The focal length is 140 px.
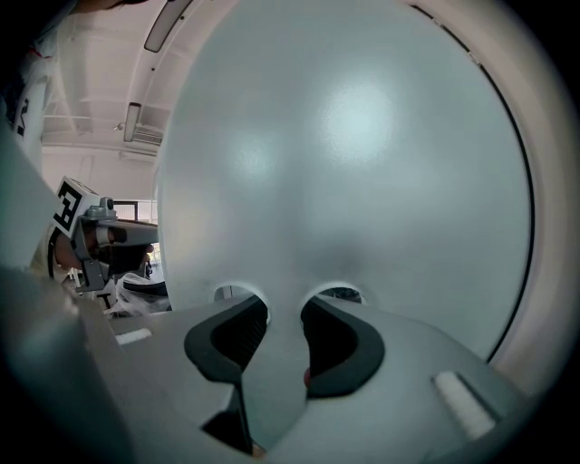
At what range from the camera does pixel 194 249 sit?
10.0cm

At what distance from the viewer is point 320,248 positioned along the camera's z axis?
9.5cm

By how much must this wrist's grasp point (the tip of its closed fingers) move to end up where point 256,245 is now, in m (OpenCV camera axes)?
(-0.017, -0.040, -0.009)

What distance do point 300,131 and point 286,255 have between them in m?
0.09

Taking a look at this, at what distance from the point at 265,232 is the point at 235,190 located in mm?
38

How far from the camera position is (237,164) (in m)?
0.09

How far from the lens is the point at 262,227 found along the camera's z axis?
0.10 m

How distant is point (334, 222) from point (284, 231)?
3.6 centimetres

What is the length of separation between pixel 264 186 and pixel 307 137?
0.05 m

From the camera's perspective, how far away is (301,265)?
9.7cm

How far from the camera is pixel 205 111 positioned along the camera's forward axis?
0.08 m

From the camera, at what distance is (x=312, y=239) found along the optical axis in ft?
0.31

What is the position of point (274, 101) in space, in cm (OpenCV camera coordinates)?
(-1.2, -9.8, 8.4)

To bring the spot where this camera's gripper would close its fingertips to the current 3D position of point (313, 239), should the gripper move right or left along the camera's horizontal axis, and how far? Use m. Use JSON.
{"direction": "right", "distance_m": 0.024}

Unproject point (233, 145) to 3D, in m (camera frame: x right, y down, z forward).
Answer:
(-0.043, -0.062, 0.091)

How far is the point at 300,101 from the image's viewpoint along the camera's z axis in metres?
0.08

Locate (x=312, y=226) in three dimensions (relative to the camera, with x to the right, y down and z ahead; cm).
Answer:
(1.6, -0.1, 9.4)

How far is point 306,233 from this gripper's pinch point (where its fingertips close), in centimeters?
5.4

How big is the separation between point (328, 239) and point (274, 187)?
53mm

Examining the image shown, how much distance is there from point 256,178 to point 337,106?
0.08 m

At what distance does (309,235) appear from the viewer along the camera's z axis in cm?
9.5
